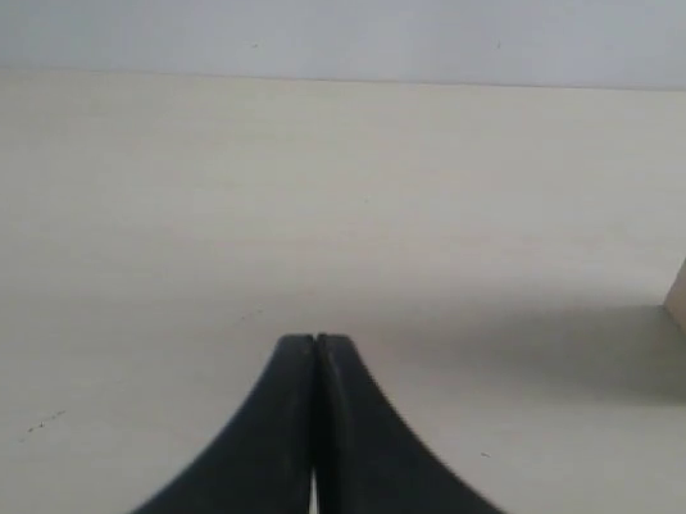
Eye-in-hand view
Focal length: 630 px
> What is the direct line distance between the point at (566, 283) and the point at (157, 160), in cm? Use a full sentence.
The distance from the point at (566, 283) to the point at (157, 160) is 32.4 centimeters.
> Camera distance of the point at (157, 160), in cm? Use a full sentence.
The distance between the lens and the point at (157, 160) is 50.8 centimeters.
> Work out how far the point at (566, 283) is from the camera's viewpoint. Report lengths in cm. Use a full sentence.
Along the camera's viewing axis, the point at (566, 283) is 42.8 centimeters out.
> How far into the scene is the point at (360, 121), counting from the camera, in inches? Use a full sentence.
Seen from the camera, the point at (360, 121) lies at a depth of 23.3 inches.
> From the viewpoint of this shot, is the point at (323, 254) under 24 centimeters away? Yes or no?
no
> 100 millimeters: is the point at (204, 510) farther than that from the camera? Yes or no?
no
